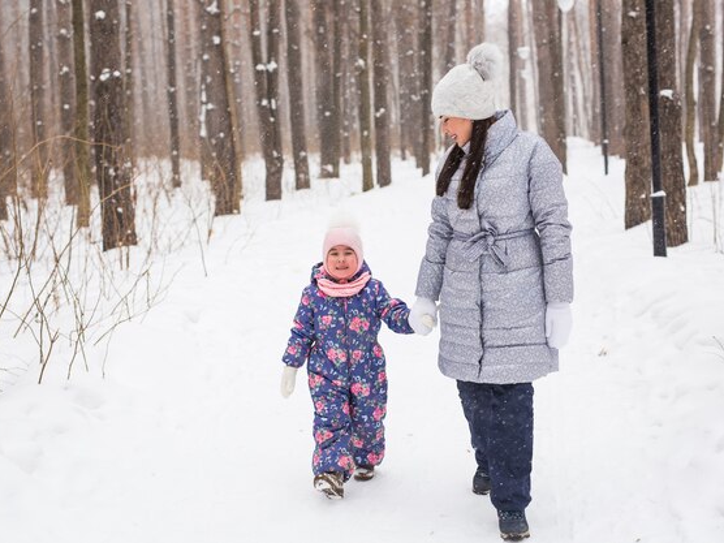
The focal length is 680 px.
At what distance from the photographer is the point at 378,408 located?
3.45m

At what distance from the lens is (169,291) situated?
603cm

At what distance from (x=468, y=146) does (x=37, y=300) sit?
2689 mm

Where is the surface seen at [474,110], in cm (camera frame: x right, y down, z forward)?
(48, -68, 287)

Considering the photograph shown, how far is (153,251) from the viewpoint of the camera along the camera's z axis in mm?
7824

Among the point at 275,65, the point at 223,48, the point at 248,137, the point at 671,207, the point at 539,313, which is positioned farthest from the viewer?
the point at 248,137

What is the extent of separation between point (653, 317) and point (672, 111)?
3178mm

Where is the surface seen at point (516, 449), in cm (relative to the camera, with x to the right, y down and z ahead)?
(65, 75, 284)

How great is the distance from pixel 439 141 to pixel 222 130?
15411 mm

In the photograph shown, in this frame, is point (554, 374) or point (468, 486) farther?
point (554, 374)

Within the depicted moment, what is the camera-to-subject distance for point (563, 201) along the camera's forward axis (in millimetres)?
2758

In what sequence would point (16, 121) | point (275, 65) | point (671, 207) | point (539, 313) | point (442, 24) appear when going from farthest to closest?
point (442, 24) > point (275, 65) > point (671, 207) > point (16, 121) > point (539, 313)

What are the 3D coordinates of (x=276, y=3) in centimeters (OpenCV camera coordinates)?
(-205, -645, 1633)

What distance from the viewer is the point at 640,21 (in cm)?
783

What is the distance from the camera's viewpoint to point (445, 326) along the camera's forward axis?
118 inches

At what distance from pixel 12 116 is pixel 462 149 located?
3.04 metres

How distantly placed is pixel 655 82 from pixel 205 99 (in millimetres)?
11757

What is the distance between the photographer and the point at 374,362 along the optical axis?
3420 millimetres

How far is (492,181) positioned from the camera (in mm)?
2820

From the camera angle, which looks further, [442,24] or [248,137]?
[248,137]

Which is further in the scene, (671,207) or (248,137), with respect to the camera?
(248,137)

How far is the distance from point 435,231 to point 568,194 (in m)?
11.1

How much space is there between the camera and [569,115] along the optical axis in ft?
186
